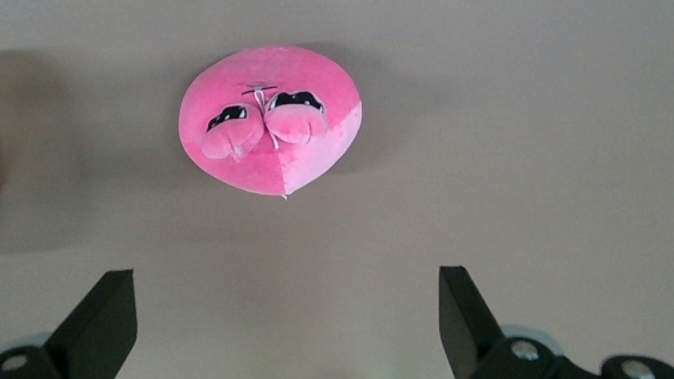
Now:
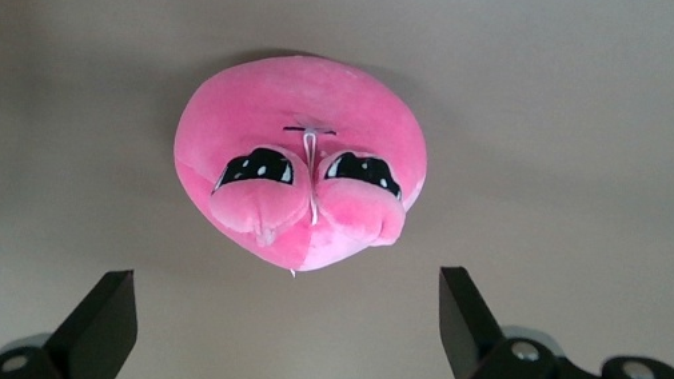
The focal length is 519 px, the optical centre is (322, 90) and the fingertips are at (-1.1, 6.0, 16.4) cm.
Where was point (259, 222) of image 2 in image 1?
[230, 145]
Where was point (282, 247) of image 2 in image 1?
[263, 172]
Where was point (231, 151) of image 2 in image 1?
[210, 117]
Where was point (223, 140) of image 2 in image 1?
[205, 114]
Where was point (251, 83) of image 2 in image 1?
[215, 73]
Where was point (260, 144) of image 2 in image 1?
[226, 105]
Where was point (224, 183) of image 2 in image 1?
[207, 133]
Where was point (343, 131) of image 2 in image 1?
[282, 84]
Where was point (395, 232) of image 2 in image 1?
[321, 130]
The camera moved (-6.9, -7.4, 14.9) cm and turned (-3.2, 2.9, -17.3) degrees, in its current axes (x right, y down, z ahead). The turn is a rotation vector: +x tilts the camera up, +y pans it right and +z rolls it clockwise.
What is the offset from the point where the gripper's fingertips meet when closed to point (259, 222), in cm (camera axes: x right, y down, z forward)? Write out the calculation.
Match in image 1: (230, 145)
Lens distortion: small
With the camera's turn undone = (230, 145) rotated by (3.2, -2.9, 17.3) degrees = (195, 83)
Disparity in y = 83 - 222 = -139 px
Pixels from centre = 83 - 90 = -7 px
Depth = (focal length · move down - pixels from centre · move ahead) / disparity = (519 · (-7.4) - (-7) · 14.9) / (-139) = (-3840.6 - (-104.3)) / (-139) = -3736.3 / (-139) = 26.9 cm
Right of the camera = (x - centre x) · depth / focal length = (259 - 322) · 26.9 / 519 = -3.3 cm
Down from the camera = (y - centre y) · depth / focal length = (222 - 90) · 26.9 / 519 = 6.8 cm
Offset = (right, down, depth) - fingertips = (-3.3, 6.8, 26.9) - (-1.1, 6.0, 16.4) = (-2.2, 0.8, 10.5) cm
Is that point where the fingertips would close? no
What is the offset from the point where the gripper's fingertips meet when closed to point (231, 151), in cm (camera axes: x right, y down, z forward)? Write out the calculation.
Match in image 1: (210, 117)
Lens distortion: small
With the camera's turn undone = (210, 117) rotated by (3.2, -2.9, 17.3) degrees = (184, 50)
Disparity in y = 50 - 151 = -101 px
Pixels from centre = 50 - 90 = -40 px
Depth = (focal length · move down - pixels from centre · move ahead) / disparity = (519 · (-7.4) - (-40) · 14.9) / (-101) = (-3840.6 - (-596)) / (-101) = -3244.6 / (-101) = 32.1 cm
Right of the camera = (x - centre x) · depth / focal length = (231 - 322) · 32.1 / 519 = -5.6 cm
Down from the camera = (y - centre y) · depth / focal length = (151 - 90) · 32.1 / 519 = 3.8 cm
Offset = (right, down, depth) - fingertips = (-5.6, 3.8, 32.1) - (-1.1, 6.0, 16.4) = (-4.5, -2.2, 15.7) cm
Is that point where the fingertips would close? no
